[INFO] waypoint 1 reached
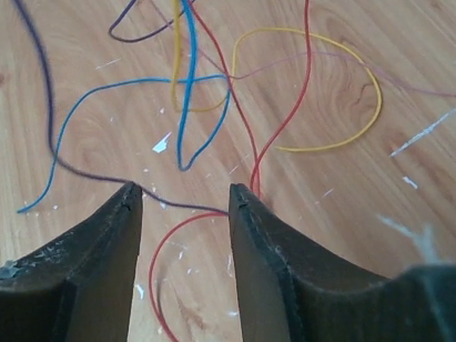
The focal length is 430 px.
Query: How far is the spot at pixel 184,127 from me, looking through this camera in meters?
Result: I'd estimate 0.305 m.
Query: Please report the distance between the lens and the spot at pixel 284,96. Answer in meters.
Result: Its depth is about 0.300 m.
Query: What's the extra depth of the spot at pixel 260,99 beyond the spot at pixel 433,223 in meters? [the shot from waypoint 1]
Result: Close to 0.050 m.
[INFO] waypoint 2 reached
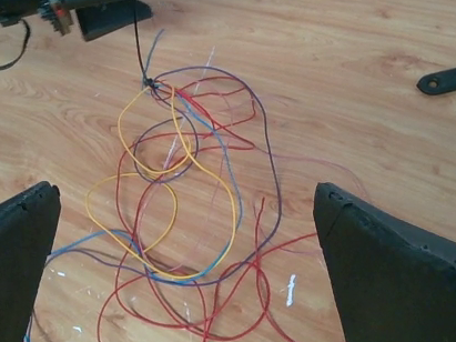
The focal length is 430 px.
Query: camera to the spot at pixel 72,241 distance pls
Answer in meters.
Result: It's roughly 0.435 m from the lens.
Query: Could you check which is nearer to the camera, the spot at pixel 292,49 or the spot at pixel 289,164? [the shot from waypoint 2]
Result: Closer: the spot at pixel 289,164
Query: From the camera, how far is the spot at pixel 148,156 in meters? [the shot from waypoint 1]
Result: Maybe 0.301 m.
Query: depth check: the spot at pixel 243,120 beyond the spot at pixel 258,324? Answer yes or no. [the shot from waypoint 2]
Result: Yes.
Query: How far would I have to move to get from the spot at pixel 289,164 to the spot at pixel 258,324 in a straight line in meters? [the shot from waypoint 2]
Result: About 0.150 m, straight-line.
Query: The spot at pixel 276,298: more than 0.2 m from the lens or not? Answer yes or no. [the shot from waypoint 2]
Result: Yes.
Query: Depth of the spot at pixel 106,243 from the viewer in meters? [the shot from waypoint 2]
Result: Somewhere near 0.427 m.
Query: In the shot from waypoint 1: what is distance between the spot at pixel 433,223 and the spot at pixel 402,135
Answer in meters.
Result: approx 0.056 m
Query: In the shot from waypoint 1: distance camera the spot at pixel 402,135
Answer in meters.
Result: Maybe 0.275 m.
